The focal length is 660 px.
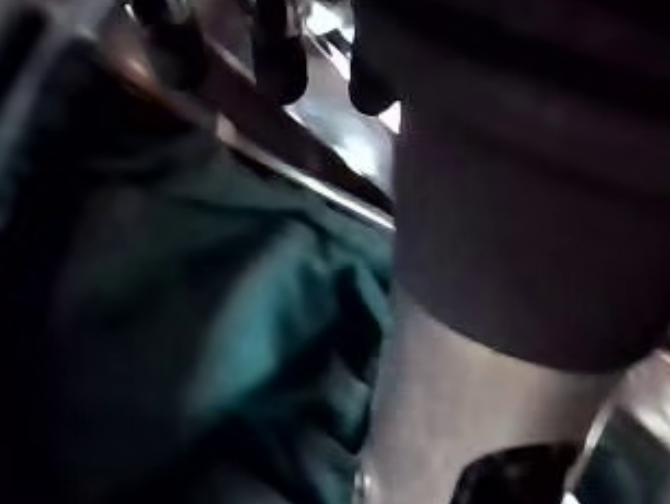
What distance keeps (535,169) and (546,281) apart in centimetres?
1.3

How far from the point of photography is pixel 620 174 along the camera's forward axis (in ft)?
0.17

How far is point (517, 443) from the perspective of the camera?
0.263ft

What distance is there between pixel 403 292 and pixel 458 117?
0.03 m

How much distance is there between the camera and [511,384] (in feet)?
0.24

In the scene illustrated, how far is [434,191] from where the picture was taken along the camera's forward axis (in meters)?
0.07

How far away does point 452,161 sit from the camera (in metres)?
0.06

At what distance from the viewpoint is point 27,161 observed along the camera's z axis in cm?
20.1

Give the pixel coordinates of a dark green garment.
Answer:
(198, 432)

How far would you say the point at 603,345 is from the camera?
69mm

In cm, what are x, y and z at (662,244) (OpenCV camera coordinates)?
(2.9, -0.1, 5.8)

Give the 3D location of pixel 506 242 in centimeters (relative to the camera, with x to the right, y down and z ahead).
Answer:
(1.7, -0.1, 6.4)

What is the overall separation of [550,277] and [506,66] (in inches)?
0.88

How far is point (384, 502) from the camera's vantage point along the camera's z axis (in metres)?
0.10
